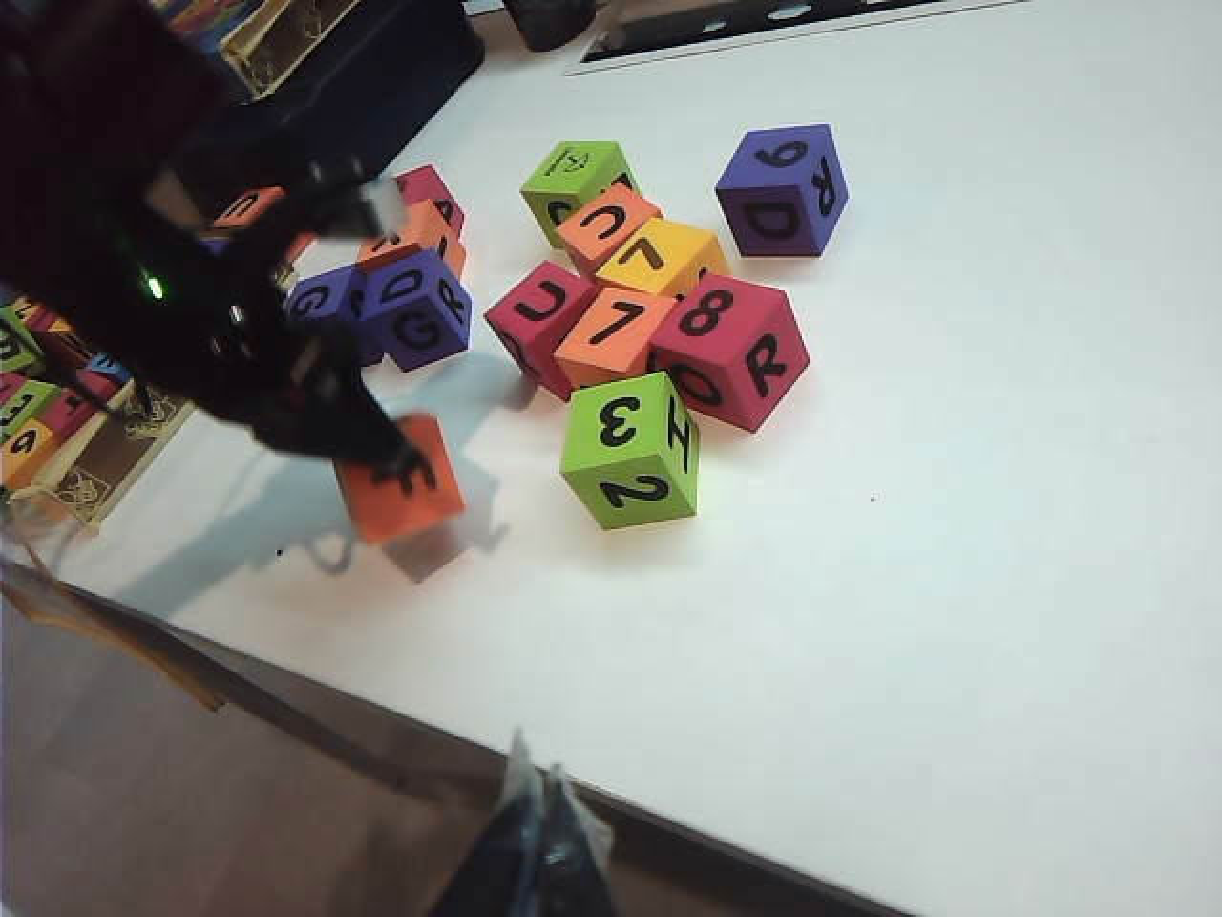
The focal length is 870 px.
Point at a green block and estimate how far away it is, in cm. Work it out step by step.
Pixel: (631, 459)
Opposite edges: (618, 381), (641, 522)
Size in pixels = √((641 − 618)² + (522 − 381)²) = 143 px
True size ≈ 6.9 cm
Depth = focal length × true size / size in pixels = 870 × 6.9 / 143 = 42.0 cm
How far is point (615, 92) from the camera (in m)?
0.71
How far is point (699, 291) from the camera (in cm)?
43.2
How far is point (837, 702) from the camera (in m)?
0.33
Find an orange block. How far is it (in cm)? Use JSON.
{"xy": [604, 348], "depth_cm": 43.5}
